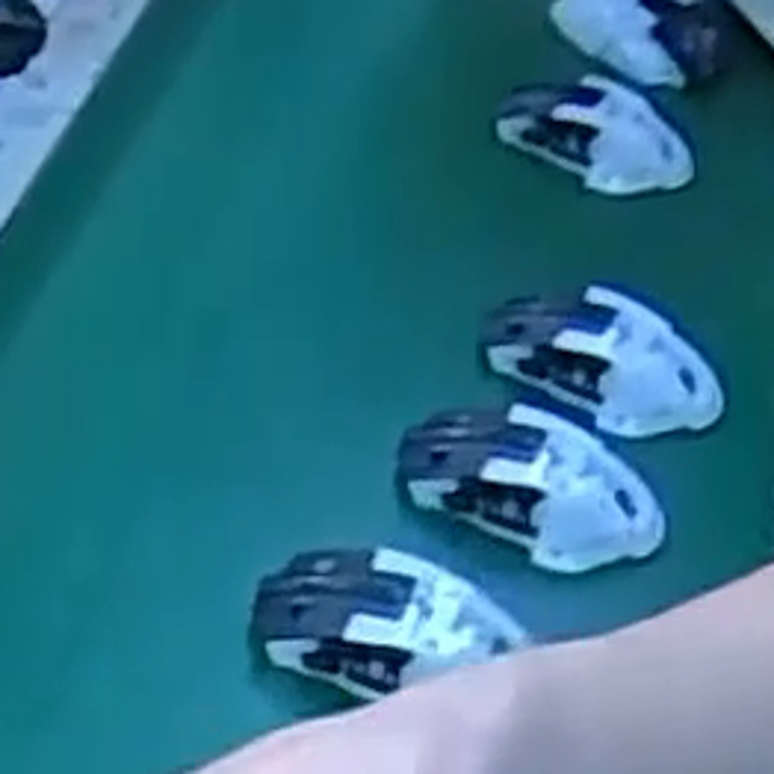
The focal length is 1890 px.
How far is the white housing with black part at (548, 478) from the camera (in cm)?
81.7
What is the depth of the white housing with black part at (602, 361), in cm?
89.0
